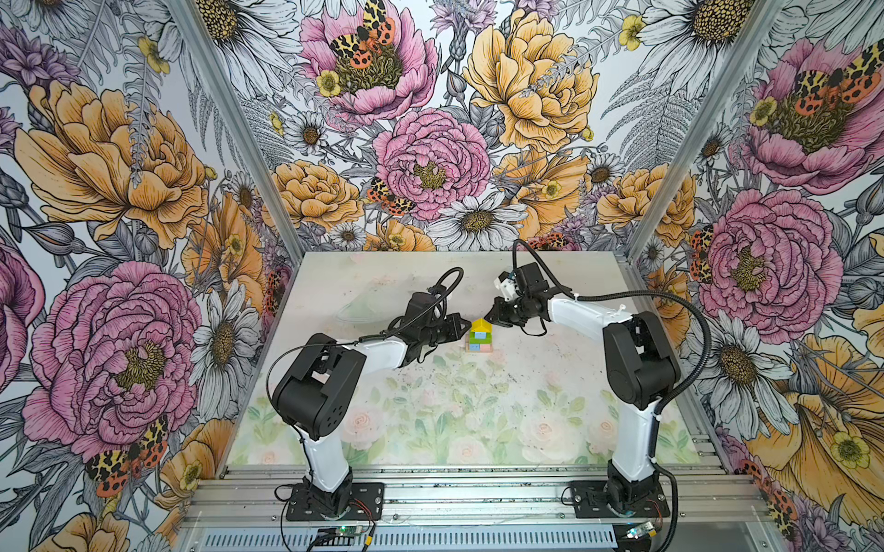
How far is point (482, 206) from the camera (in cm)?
111.6
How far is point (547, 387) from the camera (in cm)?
92.6
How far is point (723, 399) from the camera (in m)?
0.876
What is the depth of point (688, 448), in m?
0.835
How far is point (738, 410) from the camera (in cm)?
83.2
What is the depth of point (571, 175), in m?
1.040
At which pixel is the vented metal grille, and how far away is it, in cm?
(602, 539), 71.8 cm
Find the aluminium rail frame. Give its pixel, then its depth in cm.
(414, 495), 77.6 cm
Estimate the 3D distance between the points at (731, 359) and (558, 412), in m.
0.436
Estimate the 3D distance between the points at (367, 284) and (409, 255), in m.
0.201
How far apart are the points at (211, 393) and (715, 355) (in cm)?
124.6
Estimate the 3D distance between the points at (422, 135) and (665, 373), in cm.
78.8
